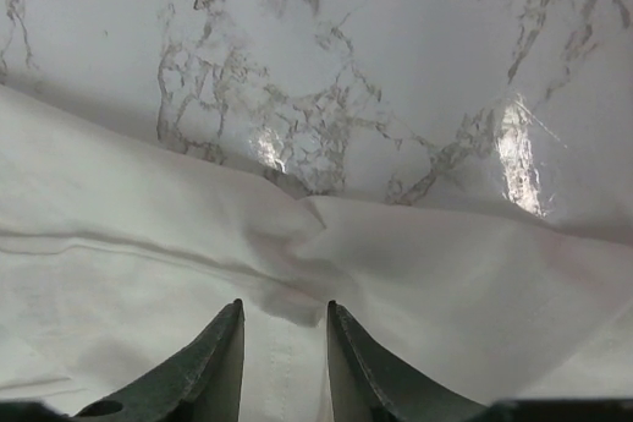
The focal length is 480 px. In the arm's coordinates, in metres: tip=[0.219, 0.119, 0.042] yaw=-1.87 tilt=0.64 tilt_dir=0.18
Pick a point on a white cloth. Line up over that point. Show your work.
White cloth: pixel (71, 250)
Spot straight below the gripper: (305, 289)
Error right in the image ≈ -0.100 m
Error up in the image ≈ 0.006 m
Image right, in the arm's axes = (cos(yaw), sin(yaw)) = (cos(-1.87), sin(-1.87)) = (-0.295, -0.956)
Image up, in the arm's axes = (-sin(yaw), cos(yaw)) = (0.956, -0.295)
Move = error right · image right + error up · image up = -0.100 · (-0.295, -0.956) + 0.006 · (0.956, -0.295) = (0.035, 0.094) m
Target = tip + move = (0.219, 0.119) + (0.035, 0.094) = (0.254, 0.213) m
Length of the move = √(0.035² + 0.094²) = 0.100 m
Lined up to begin with (within 0.02 m)? 0.100 ≥ 0.02, so no
